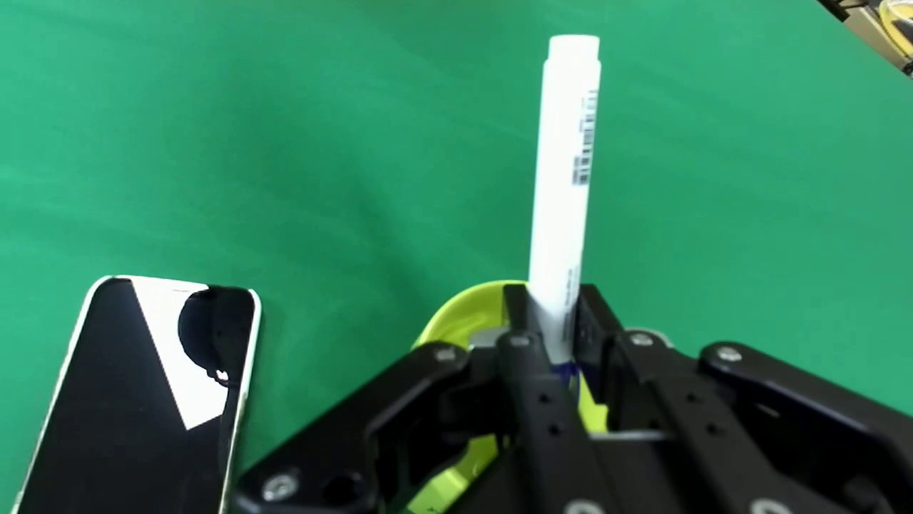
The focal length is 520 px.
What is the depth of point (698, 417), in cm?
9.2
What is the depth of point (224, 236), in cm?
27.5
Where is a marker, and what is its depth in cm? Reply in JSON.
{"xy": [572, 68], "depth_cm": 13.7}
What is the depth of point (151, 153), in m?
0.285
